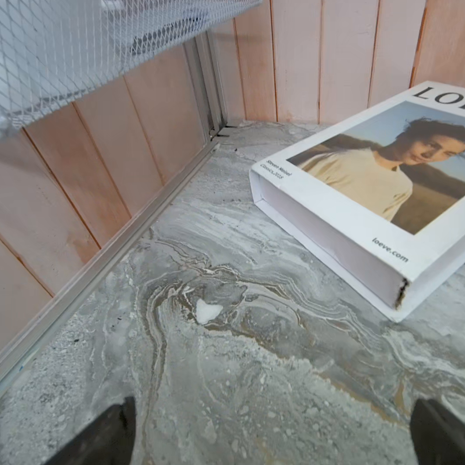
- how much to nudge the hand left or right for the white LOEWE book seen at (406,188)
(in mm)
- About 101mm to the right.
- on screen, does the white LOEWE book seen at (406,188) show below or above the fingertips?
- The white LOEWE book seen at (406,188) appears above the fingertips in the frame.
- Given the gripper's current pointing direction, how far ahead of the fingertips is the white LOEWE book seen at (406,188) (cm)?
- About 15.5cm.
